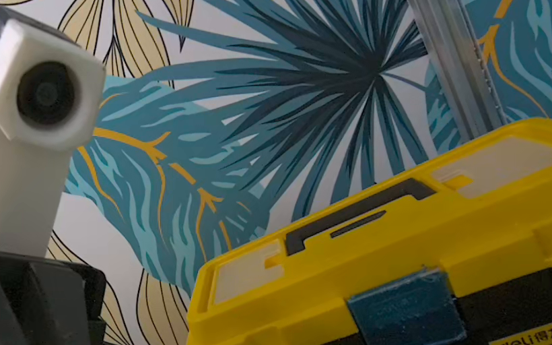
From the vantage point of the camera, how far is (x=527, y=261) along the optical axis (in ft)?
1.24

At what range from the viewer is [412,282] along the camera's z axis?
1.239 ft

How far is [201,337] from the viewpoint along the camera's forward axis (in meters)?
0.40

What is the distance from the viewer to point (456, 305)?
38.5 centimetres

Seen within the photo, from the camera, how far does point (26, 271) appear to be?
13.7cm

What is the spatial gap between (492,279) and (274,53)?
1.145 ft

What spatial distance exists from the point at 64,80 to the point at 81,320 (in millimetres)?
74

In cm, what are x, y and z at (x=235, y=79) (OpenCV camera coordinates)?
(-5.4, -10.6, 59.9)

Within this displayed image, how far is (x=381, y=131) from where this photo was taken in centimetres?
67.3

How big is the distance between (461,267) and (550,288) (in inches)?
2.30

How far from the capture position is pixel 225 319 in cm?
39.2

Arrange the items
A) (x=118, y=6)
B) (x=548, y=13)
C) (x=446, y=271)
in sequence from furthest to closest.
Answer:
(x=548, y=13) → (x=118, y=6) → (x=446, y=271)

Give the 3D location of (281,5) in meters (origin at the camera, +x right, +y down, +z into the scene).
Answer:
(-0.003, -0.185, 0.617)

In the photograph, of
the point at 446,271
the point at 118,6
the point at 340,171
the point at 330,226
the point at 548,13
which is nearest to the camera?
the point at 446,271

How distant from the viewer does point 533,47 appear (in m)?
0.62

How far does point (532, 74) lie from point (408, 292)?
13.91 inches

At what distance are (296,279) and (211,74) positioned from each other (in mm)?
292

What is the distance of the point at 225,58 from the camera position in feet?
1.95

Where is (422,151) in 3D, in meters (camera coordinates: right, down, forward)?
(0.173, -0.018, 0.694)

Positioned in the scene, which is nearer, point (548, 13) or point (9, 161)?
point (9, 161)

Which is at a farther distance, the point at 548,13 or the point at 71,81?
the point at 548,13

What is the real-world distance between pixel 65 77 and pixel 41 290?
66 millimetres

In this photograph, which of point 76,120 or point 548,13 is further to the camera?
point 548,13
